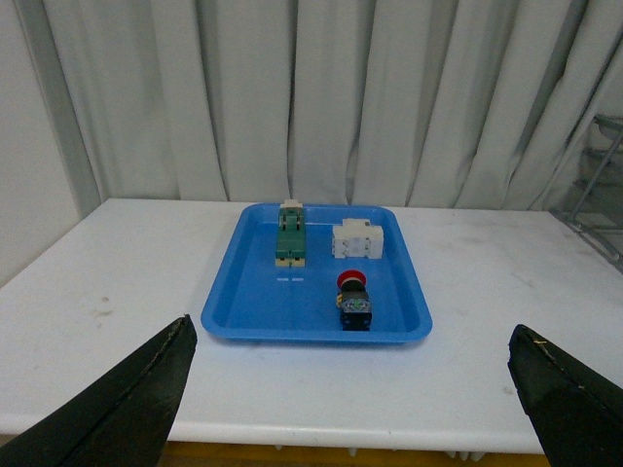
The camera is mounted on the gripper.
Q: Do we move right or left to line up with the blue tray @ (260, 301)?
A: I'd say left.
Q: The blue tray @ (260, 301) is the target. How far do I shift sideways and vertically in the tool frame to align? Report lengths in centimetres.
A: You'd move 7.5 centimetres to the left and 25.8 centimetres down.
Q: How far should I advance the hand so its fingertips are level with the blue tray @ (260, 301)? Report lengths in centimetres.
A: I'd say 32.6 centimetres.
